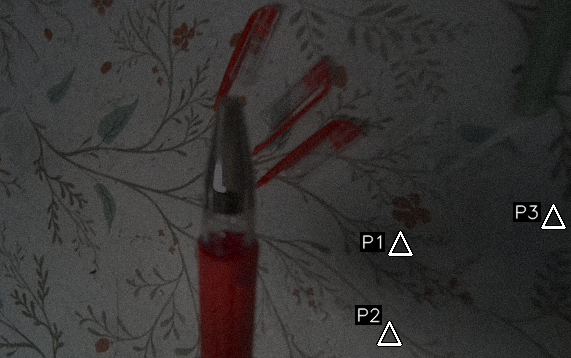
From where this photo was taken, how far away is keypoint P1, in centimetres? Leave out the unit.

15.6

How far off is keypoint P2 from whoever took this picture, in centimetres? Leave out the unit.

15.6

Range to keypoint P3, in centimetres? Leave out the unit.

14.8

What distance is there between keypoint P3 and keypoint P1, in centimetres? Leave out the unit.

5.4

